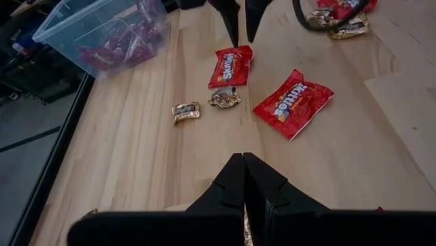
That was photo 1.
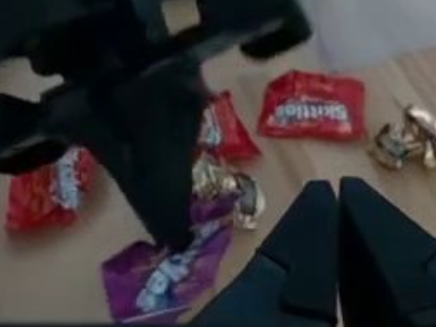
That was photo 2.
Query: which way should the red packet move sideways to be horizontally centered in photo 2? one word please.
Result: left
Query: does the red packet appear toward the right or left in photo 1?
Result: right
